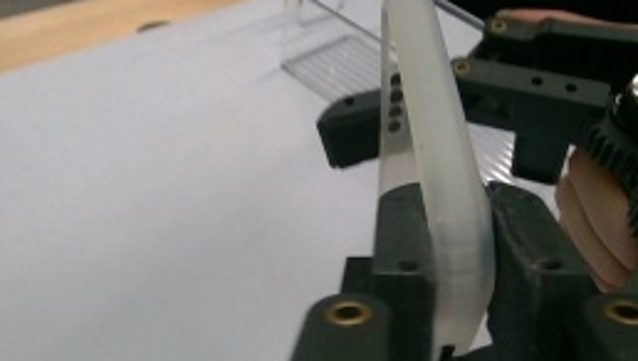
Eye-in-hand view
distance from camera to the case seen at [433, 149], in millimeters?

107 mm, roughly.

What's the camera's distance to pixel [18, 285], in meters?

Depth: 0.289 m.

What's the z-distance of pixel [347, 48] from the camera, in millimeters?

That's 445 mm.

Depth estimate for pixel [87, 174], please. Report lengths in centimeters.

It's about 34.8 cm away.

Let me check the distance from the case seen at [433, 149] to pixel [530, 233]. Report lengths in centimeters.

Just about 3.0 cm.

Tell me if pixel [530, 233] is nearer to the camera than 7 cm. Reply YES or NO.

NO.

